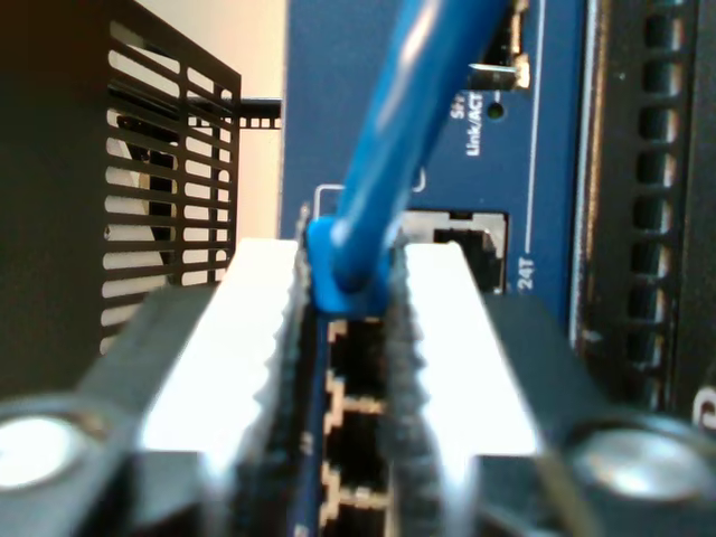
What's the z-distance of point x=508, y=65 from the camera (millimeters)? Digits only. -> 100
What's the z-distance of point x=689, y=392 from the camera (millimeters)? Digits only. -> 86
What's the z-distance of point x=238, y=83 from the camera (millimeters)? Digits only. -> 533
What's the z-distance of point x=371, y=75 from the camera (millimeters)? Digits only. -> 103
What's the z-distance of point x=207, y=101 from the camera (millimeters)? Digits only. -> 484
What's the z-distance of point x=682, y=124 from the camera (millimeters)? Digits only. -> 86
